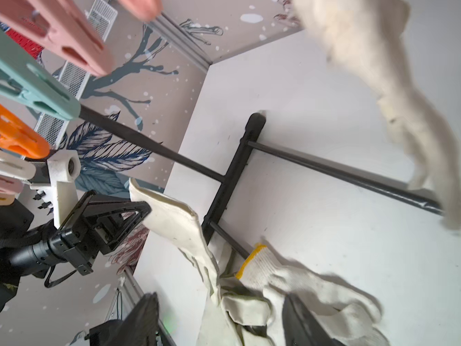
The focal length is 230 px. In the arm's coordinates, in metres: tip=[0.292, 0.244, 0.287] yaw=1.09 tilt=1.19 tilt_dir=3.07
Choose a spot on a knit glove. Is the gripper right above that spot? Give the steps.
Knit glove: pixel (171, 220)
Spot straight below the gripper: (390, 319)
Gap right in the image ≈ -0.178 m
Gap up in the image ≈ 0.103 m
Image right, in the arm's axes = (cos(yaw), sin(yaw)) = (cos(1.09), sin(1.09)) = (0.462, 0.887)
Image up, in the arm's axes = (-sin(yaw), cos(yaw)) = (-0.887, 0.462)
Move = gap right × image right + gap up × image up = -0.178 × (0.462, 0.887) + 0.103 × (-0.887, 0.462) = (-0.174, -0.110) m
New position = tip + move = (0.292, 0.244) + (-0.174, -0.110) = (0.118, 0.134) m
Length of the move = √((-0.174)² + (-0.110)²) = 0.206 m
Lined up (within 0.02 m)? 0.206 ≥ 0.02, so no
